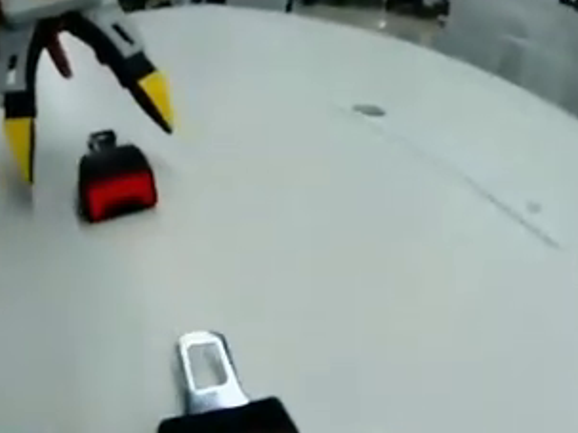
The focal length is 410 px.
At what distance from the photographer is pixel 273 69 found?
59.0cm

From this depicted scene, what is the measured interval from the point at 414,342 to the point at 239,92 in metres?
0.380

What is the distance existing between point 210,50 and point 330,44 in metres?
0.260

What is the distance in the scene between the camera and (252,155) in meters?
0.335

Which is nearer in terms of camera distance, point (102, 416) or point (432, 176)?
point (102, 416)

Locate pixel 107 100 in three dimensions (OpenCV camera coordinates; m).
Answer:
(-0.219, -0.155, 0.459)

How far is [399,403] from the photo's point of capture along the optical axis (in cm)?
16.0

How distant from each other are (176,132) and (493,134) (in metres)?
0.386

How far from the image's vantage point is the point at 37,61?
9.83 inches

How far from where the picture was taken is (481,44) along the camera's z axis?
1086 mm

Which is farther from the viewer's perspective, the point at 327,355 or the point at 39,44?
the point at 39,44

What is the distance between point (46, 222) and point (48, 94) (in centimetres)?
37.3

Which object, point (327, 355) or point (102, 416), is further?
point (327, 355)

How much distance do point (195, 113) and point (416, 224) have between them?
0.853 feet

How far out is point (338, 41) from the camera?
0.862 meters

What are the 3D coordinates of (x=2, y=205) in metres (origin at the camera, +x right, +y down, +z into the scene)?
(-0.220, -0.017, 0.258)

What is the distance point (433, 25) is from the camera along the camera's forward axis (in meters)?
4.916

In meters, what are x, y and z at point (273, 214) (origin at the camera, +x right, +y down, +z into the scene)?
(-0.010, -0.001, 0.265)

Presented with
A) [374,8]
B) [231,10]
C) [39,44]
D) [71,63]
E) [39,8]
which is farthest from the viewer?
[374,8]

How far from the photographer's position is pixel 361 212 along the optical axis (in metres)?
0.277

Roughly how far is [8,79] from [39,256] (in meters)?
0.138

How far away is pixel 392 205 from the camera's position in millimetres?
291

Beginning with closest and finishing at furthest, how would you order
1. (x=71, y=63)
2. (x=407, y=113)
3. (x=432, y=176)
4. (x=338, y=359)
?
1. (x=338, y=359)
2. (x=432, y=176)
3. (x=407, y=113)
4. (x=71, y=63)
